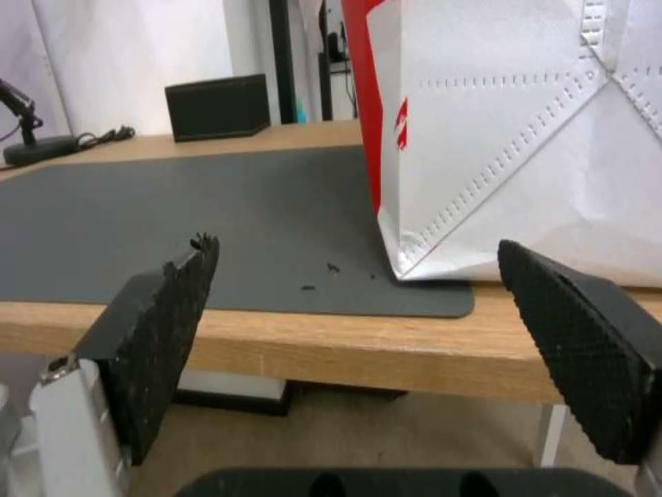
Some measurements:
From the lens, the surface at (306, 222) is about 14.4 in away.
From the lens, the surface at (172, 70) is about 34.7 in away.
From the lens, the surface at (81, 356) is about 2.9 in away.
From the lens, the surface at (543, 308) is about 3.9 in away.
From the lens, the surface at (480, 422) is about 43.5 in away.
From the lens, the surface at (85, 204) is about 19.6 in away.
